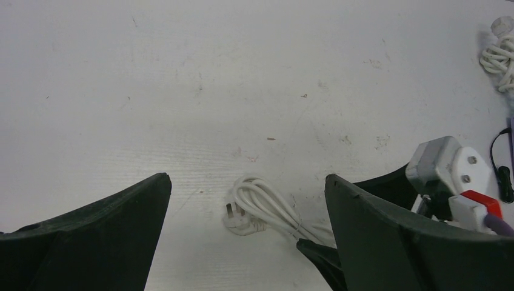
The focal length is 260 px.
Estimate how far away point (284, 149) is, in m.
0.388
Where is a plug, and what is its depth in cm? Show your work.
Position in the image: (241, 224)
Opposite edges: (234, 233), (248, 213)
Size in pixels = √((248 − 234)² + (233 − 213)²) = 24 px
Real size ≈ 3.2 cm
Depth = focal length × real size / size in pixels = 260 × 3.2 / 24 = 34.7 cm
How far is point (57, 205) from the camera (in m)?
0.306
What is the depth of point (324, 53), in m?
0.443
